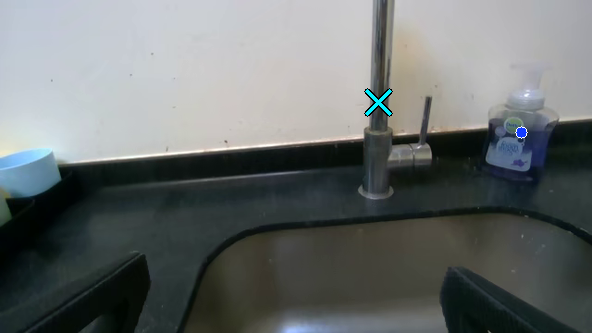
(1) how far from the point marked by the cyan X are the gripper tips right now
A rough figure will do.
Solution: 31 cm.
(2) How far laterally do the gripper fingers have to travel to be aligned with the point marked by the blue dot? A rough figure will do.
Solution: Right 29 cm.
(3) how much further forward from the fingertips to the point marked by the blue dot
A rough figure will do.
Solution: 31 cm.
